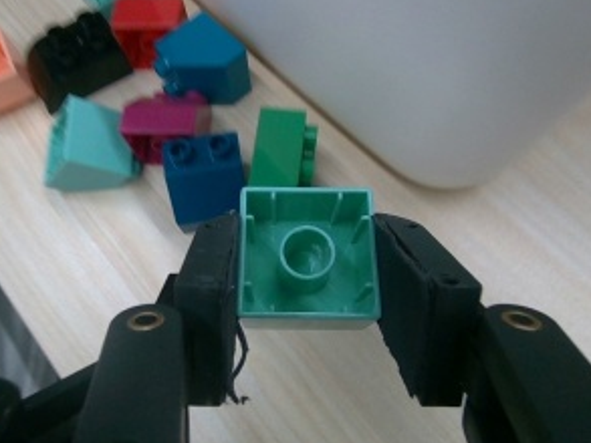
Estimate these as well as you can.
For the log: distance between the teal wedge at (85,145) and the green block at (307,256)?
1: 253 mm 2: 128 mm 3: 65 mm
2
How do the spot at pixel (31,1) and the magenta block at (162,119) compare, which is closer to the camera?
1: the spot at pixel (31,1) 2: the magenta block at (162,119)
2
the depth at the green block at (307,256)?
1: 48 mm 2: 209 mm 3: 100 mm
3
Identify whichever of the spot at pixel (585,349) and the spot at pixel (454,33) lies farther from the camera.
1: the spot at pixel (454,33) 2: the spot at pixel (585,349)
2
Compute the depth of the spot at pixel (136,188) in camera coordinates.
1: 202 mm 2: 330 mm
1
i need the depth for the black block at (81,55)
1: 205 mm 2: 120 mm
1
